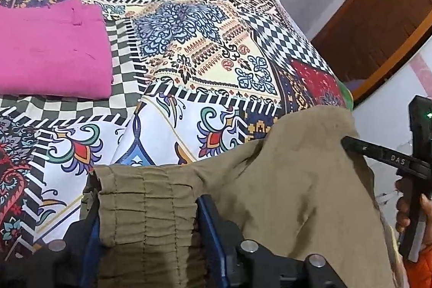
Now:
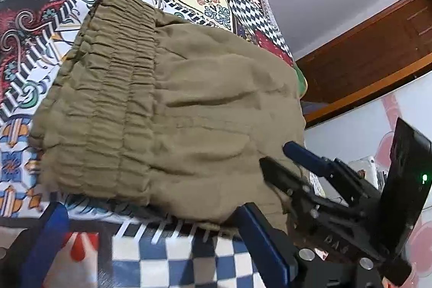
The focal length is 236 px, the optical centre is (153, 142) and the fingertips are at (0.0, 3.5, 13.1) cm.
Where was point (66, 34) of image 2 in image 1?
[52, 235]
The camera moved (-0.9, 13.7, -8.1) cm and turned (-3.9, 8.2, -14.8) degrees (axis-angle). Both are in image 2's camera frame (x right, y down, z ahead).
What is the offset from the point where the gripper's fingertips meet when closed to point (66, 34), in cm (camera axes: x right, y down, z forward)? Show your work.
Match in image 1: (52, 235)
Lens distortion: too large to triangulate
Estimated depth ≈ 20.2 cm
Right of the camera ≈ -8.5 cm
Down from the camera ≈ -10.5 cm
From the fingertips = (right, down, depth) - fingertips = (-8.5, -10.5, 20.2) - (0.0, 3.5, 13.1) = (-8.5, -14.0, 7.1) cm
Between the fingers? no
